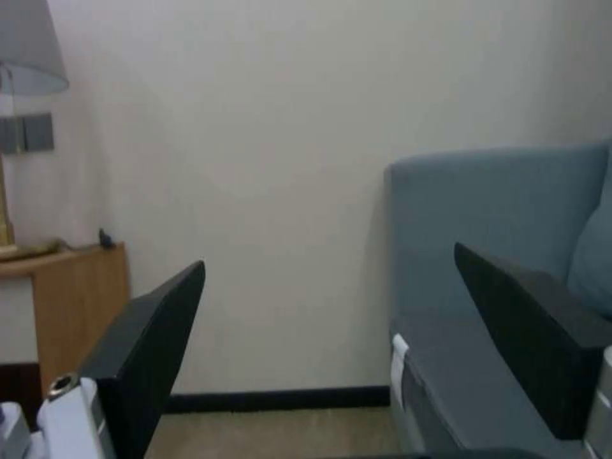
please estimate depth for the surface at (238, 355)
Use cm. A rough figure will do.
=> 101 cm
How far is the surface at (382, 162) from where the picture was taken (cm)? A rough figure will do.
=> 94 cm
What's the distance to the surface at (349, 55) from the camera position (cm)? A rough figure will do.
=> 93 cm
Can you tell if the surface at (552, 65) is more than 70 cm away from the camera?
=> Yes
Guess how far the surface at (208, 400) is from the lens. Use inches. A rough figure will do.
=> 40 in
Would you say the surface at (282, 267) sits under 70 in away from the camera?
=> Yes
